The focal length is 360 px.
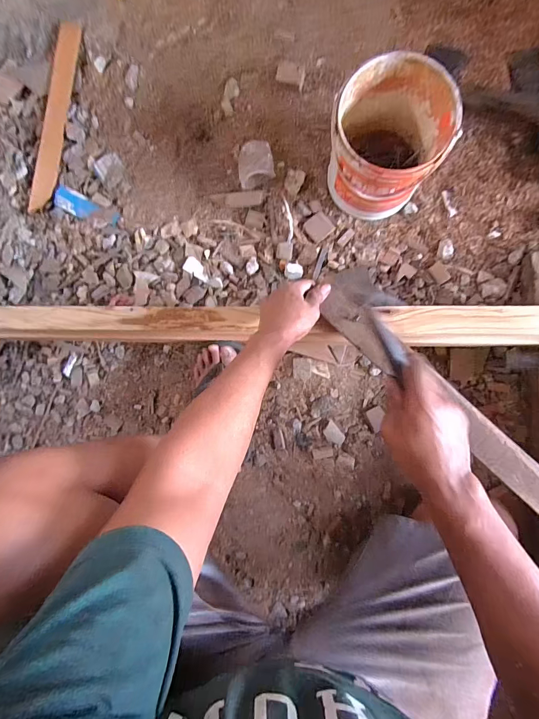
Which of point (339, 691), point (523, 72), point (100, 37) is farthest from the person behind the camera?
point (100, 37)

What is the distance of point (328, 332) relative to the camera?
0.697m

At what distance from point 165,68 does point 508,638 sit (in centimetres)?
107.1

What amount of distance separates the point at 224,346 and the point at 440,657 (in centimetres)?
53.3

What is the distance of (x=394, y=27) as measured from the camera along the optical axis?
68.8 centimetres

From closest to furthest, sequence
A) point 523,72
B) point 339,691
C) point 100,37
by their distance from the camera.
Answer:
point 339,691 < point 523,72 < point 100,37

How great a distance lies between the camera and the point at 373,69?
0.549 metres

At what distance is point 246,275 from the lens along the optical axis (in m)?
0.746

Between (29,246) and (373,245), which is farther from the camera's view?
(29,246)

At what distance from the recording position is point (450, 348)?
68.4 cm

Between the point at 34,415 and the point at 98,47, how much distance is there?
32.53 inches

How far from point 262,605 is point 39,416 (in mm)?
624

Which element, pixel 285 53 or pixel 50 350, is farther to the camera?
pixel 50 350

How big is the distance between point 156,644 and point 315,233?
0.685 metres

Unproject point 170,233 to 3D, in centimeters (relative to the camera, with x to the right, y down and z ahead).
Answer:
(-21.3, -27.1, 77.0)

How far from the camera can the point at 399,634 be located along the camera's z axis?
46.1 centimetres

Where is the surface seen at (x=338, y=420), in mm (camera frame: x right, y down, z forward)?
(137, 121, 708)

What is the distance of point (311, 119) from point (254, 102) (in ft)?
0.416

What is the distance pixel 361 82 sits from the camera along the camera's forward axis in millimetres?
562

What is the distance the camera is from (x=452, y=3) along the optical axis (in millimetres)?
668

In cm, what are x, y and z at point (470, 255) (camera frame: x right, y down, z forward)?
(38.8, -20.0, 69.1)

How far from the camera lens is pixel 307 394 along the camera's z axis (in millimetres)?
717
